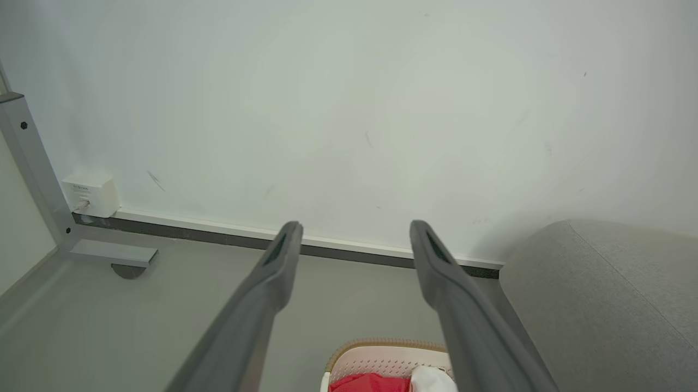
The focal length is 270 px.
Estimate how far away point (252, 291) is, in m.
0.08
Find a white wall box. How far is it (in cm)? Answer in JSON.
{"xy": [90, 194], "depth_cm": 59.2}
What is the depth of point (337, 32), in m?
0.48
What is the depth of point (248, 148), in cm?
59.5
